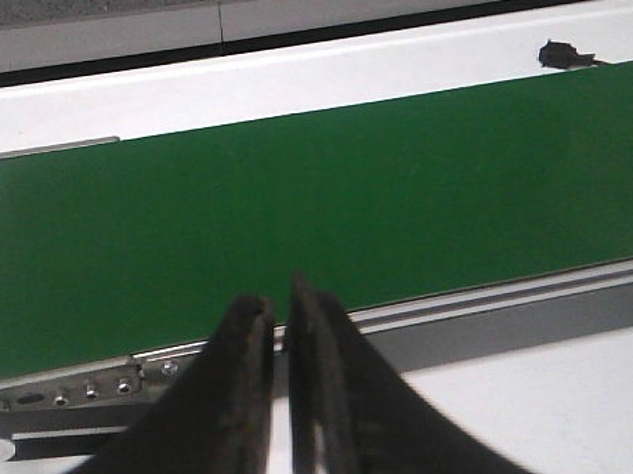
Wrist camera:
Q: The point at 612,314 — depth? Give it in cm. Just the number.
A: 39.4
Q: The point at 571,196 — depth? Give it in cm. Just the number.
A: 38.1
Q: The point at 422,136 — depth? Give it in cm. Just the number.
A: 41.2
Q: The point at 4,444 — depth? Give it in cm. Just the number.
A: 29.9
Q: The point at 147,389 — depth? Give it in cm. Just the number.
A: 32.4
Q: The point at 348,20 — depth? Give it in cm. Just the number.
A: 58.8
